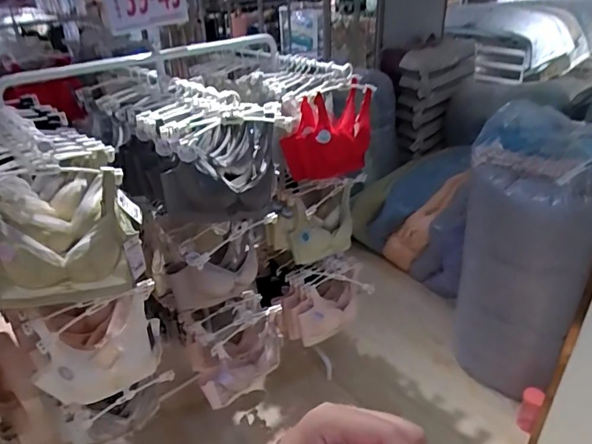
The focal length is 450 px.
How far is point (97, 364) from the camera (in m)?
1.040
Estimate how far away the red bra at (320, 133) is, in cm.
133.0
